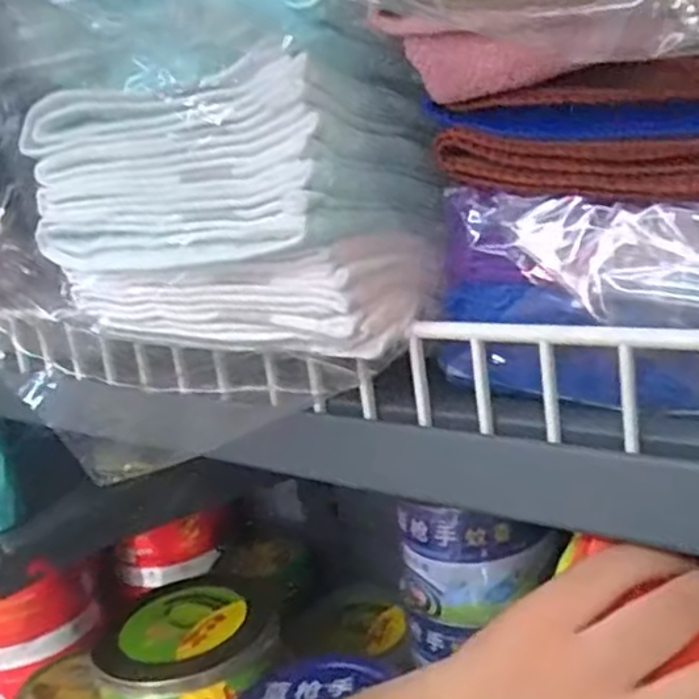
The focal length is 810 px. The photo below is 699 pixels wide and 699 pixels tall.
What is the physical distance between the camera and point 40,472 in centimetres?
63.1

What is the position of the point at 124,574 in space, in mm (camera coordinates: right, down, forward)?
(-242, 241, 880)

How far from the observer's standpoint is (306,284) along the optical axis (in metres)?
0.309

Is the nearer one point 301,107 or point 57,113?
point 301,107

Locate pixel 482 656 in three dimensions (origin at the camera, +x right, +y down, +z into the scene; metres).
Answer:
(0.046, 0.106, 0.282)

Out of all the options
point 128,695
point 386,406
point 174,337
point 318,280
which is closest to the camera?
point 318,280

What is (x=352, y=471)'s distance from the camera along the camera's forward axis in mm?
379

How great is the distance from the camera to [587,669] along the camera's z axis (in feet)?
0.849

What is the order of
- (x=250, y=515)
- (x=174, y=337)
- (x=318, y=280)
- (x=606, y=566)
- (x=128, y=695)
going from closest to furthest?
(x=606, y=566) < (x=318, y=280) < (x=174, y=337) < (x=128, y=695) < (x=250, y=515)

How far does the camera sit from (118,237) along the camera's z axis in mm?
359

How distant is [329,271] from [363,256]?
15 millimetres

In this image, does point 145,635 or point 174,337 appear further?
point 145,635

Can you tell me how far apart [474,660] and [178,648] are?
1.288 feet

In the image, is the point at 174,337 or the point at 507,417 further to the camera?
the point at 174,337

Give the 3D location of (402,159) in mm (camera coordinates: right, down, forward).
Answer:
(21, -75, 318)

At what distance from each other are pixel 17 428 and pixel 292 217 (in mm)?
413

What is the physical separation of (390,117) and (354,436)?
0.144m

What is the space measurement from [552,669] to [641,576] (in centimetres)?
4.3

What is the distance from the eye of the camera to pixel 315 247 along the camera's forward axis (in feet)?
0.965

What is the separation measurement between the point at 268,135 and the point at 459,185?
73mm

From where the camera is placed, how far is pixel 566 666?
0.860ft

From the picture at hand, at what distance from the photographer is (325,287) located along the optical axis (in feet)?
0.995

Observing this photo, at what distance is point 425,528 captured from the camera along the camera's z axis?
2.134 feet
